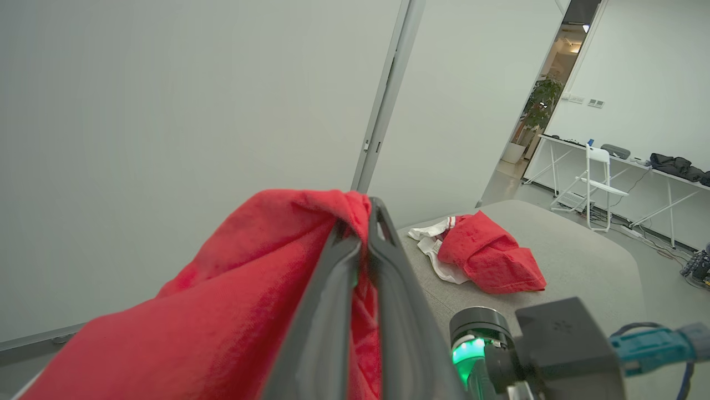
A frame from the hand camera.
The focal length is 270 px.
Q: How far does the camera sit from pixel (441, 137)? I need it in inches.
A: 41 inches from the camera.
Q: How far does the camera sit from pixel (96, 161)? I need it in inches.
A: 17 inches from the camera.
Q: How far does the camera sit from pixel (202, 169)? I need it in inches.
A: 21 inches from the camera.
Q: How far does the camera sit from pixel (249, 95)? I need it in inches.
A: 21 inches from the camera.
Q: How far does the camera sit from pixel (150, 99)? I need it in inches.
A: 17 inches from the camera.
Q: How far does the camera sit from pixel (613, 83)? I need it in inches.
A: 125 inches from the camera.
